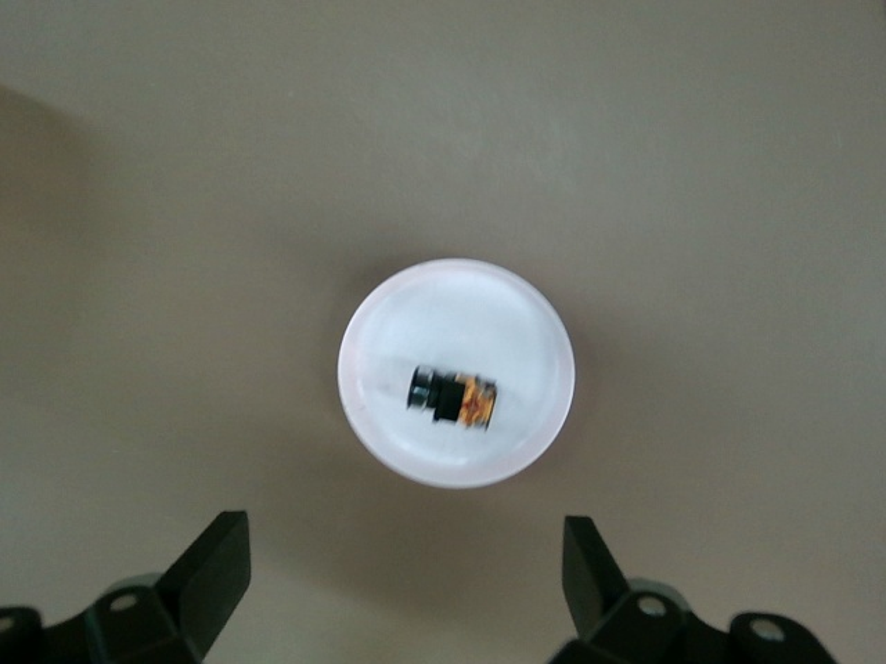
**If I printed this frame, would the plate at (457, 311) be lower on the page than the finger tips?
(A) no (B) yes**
(A) no

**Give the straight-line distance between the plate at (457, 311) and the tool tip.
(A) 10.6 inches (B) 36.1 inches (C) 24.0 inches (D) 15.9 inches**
(A) 10.6 inches

